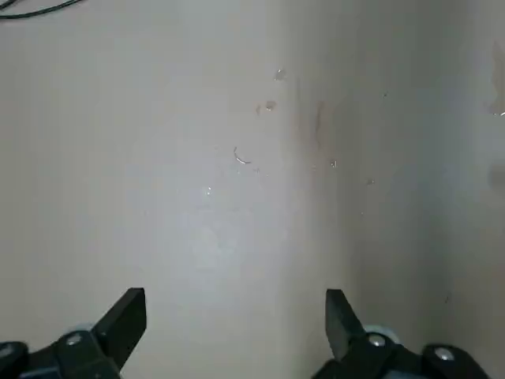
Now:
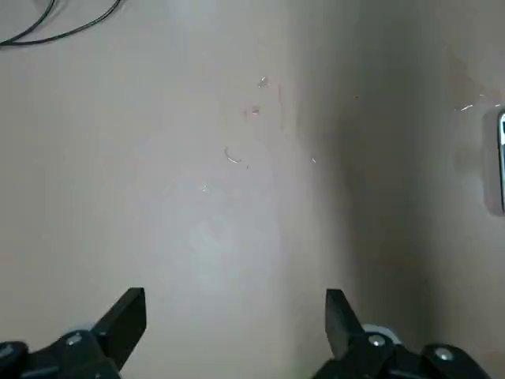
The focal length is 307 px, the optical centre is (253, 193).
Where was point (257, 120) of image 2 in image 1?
[269, 117]
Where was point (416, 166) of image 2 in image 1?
[441, 174]
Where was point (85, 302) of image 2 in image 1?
[76, 306]
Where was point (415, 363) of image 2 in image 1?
on the gripper
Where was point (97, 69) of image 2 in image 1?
[90, 52]
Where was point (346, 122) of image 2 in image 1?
[368, 123]
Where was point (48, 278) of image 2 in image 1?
[36, 280]
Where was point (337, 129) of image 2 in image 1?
[357, 130]
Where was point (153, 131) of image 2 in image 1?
[152, 125]
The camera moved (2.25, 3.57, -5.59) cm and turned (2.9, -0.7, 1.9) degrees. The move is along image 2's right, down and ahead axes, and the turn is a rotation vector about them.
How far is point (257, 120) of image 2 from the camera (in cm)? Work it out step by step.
Same point in image 1: (269, 117)
Lens distortion: small
Corrected for the turn = (269, 117) rotated by (-2.9, 0.7, -1.9) degrees = (270, 133)
Parallax in x = 270 - 257 = 13 px
Pixels from centre = 270 - 253 = 17 px
Depth = (focal length × move right - pixels from centre × move ahead) / parallax = (307 × 2.25 - 17 × (-5.59)) / 13 = (690.75 - (-95.03)) / 13 = 785.78 / 13 = 60.4 cm
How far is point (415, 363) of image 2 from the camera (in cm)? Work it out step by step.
Same point in image 1: it moves with the camera, so can't triangulate
Estimated depth ≈ 9.3 cm
